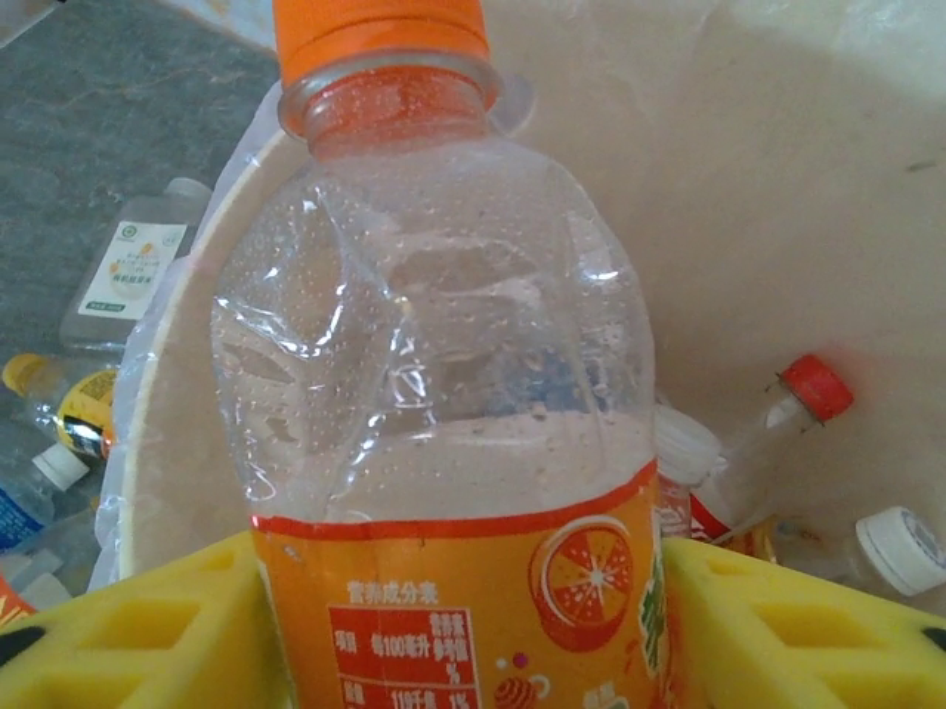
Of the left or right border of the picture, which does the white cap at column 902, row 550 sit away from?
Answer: left
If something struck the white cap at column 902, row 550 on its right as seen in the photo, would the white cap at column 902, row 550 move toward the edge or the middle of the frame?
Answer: the middle
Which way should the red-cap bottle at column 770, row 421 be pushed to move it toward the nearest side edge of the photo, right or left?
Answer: right
